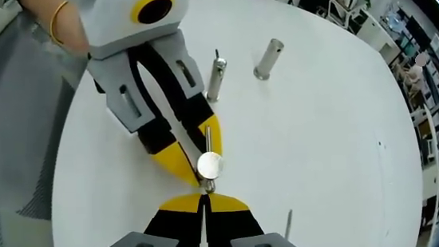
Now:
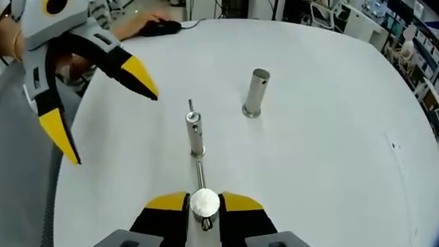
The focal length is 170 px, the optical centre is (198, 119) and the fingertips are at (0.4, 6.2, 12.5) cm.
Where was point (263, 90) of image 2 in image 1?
[276, 57]
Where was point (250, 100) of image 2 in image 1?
[262, 63]
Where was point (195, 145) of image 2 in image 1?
[213, 90]
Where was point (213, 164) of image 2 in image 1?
[223, 112]
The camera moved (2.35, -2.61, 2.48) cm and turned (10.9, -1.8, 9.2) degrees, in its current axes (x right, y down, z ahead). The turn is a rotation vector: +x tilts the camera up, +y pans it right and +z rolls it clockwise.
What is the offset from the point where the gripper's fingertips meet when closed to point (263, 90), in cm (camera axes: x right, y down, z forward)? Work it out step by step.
In image 1: (276, 57)
Lens distortion: too large to triangulate
Depth by eye ≈ 18.0 cm
Right of the camera ≈ 7.3 cm
Down from the camera ≈ -3.3 cm
Offset = (right, down, depth) - fingertips = (7.3, -3.3, 18.0) - (0.4, 6.2, 12.5) = (6.9, -9.5, 5.5) cm
Would closing now pinch that exact spot? no
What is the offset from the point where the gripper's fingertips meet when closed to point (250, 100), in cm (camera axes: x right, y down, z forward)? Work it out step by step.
In image 1: (262, 63)
Lens distortion: too large to triangulate
Depth by eye ≈ 20.1 cm
Right of the camera ≈ 6.3 cm
Down from the camera ≈ -2.4 cm
Offset = (right, down, depth) - fingertips = (6.3, -2.4, 20.1) - (0.4, 6.2, 12.5) = (5.9, -8.6, 7.6) cm
Would closing now pinch that exact spot? no
